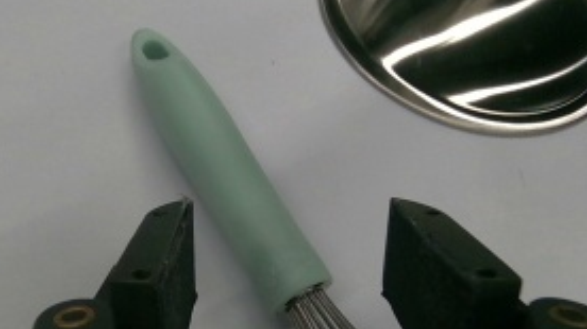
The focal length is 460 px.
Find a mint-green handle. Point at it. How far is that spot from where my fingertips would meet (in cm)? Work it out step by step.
Where the fingertips would meet: at (282, 240), depth ≈ 11.4 cm
Mint-green handle: at (194, 122), depth ≈ 16.1 cm
Ahead = object depth - fingertip depth = 16.1 - 11.4 = 4.7 cm
Right of the fingertips ≈ -2.6 cm
Down from the fingertips ≈ -3.8 cm
Distance = √(ahead² + right² + down²) = √(4.7² + (-2.6)² + (-3.8)²) = 6.6 cm
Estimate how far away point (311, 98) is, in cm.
19.5
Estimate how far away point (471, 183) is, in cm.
18.3
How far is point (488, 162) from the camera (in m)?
0.187
